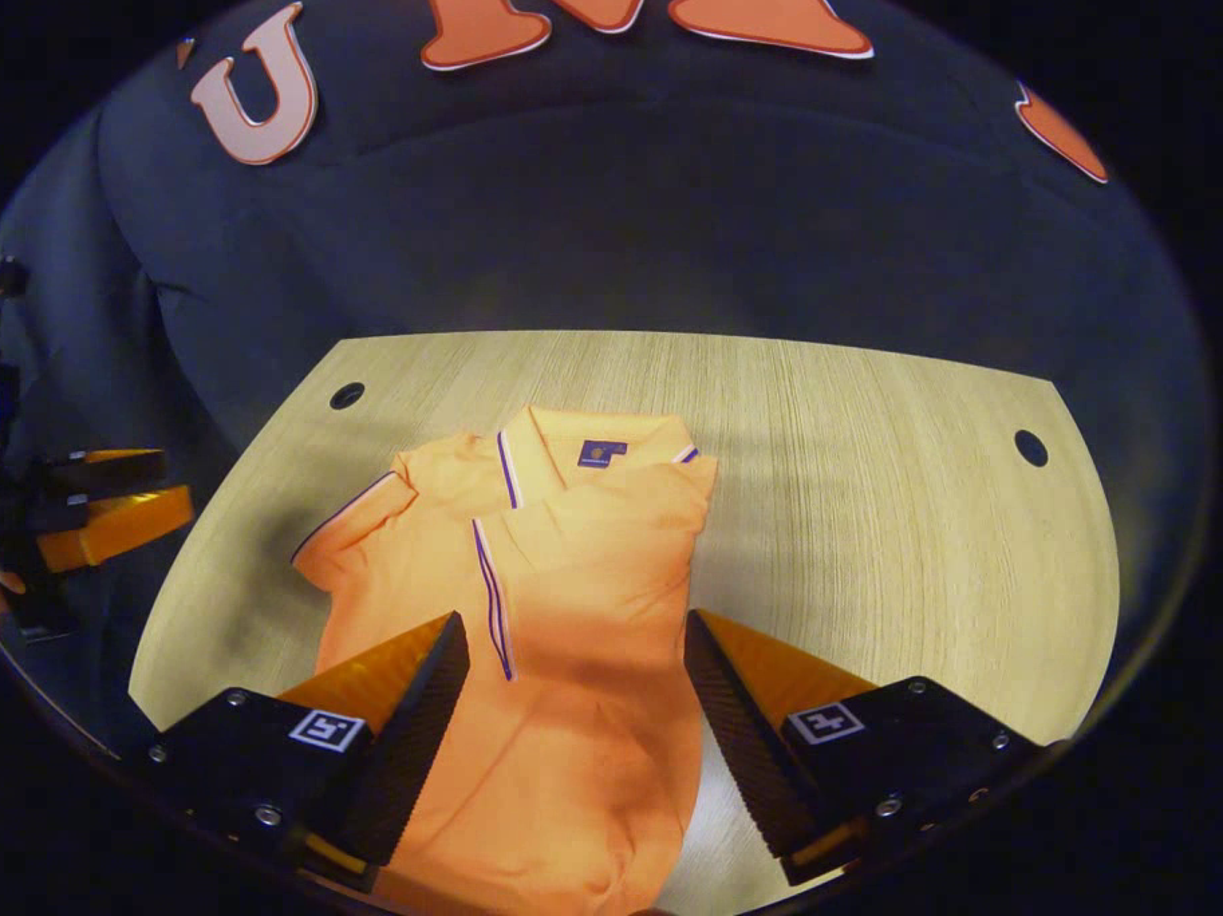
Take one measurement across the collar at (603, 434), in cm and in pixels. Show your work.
Real size ~ 15.9 cm
Endpoints: (501, 463), (674, 415)
Size in the image = sqrt((674 - 501)**2 + (463 - 415)**2) = 180 px
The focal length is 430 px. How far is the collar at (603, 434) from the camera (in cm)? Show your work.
Distance from the camera = focal length * real size / size in the image = 430 * 15.9 / 180 = 38.0 cm
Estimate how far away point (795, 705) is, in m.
0.074
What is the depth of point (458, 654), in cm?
13.2
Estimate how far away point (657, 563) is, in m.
0.274
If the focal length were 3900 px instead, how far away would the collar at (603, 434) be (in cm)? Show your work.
Distance from the camera = focal length * real size / size in the image = 3900 * 15.9 / 180 = 344.5 cm
